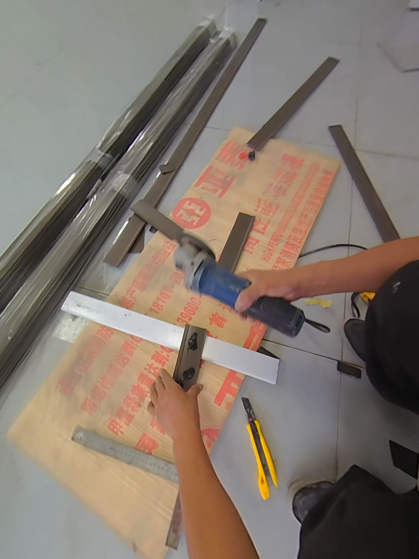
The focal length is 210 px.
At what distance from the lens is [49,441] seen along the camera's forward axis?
50.7cm

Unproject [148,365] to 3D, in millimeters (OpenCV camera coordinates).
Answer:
(-159, 226, 562)

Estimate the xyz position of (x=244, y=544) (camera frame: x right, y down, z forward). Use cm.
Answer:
(3.9, 29.4, 23.8)

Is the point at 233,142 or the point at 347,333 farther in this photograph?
the point at 233,142

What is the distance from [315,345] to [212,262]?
397 millimetres

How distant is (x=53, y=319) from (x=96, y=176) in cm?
54.4

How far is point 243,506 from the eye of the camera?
48.5 centimetres

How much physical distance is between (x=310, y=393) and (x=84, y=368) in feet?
1.910

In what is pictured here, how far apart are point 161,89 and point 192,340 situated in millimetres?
1290

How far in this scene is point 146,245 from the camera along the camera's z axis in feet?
2.311

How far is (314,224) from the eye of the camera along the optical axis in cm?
71.2

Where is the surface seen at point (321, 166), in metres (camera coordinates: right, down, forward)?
(0.430, -0.432, 0.821)

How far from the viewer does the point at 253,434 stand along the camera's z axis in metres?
0.494

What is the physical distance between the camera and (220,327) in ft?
1.934

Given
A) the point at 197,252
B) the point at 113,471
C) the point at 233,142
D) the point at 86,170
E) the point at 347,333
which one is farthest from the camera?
the point at 233,142

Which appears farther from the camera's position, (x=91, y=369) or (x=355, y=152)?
(x=355, y=152)

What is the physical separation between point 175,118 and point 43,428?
4.938 feet

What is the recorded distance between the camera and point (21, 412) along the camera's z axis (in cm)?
53.4

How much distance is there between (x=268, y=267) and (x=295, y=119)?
0.772 m

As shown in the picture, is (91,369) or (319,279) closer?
(319,279)

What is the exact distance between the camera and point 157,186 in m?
0.843

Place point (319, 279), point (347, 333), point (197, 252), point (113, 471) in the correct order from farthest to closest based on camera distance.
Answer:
point (347, 333) → point (113, 471) → point (197, 252) → point (319, 279)

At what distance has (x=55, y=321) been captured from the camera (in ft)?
2.023
